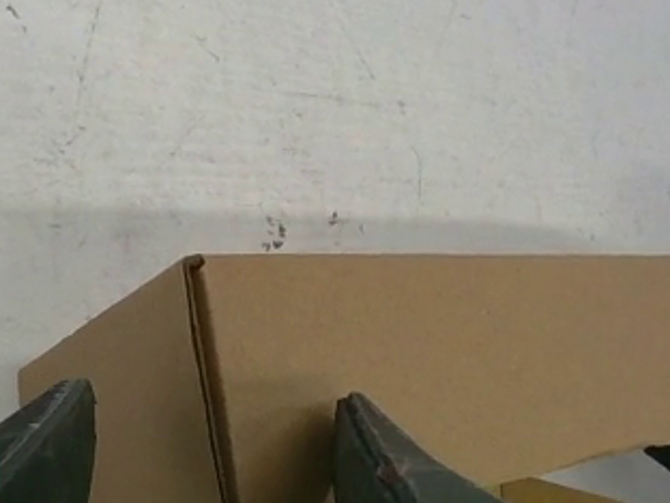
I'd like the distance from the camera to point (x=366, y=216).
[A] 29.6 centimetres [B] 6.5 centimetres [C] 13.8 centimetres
[A] 29.6 centimetres
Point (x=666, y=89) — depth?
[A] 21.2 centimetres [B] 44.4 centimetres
[B] 44.4 centimetres
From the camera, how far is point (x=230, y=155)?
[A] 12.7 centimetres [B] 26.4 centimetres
[B] 26.4 centimetres
